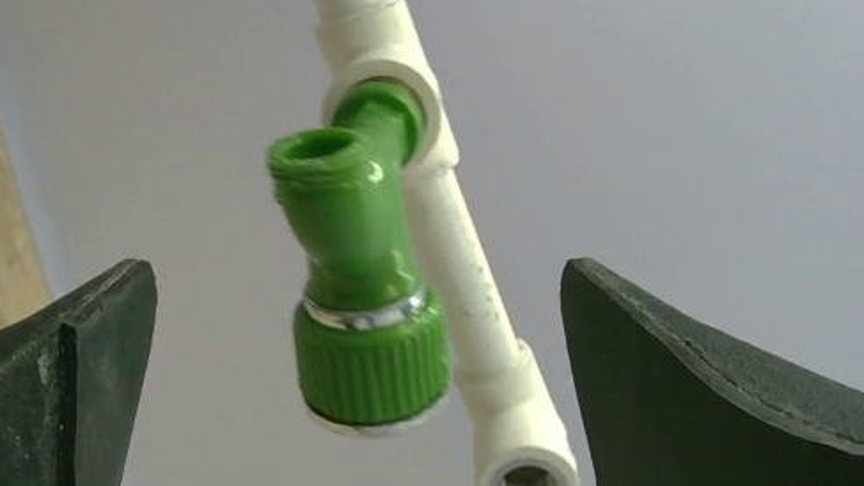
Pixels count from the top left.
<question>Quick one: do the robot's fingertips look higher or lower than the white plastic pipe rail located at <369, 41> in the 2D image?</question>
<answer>lower</answer>
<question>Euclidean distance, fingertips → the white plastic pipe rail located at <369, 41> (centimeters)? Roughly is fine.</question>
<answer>about 12 cm</answer>
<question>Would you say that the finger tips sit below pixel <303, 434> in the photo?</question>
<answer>no</answer>
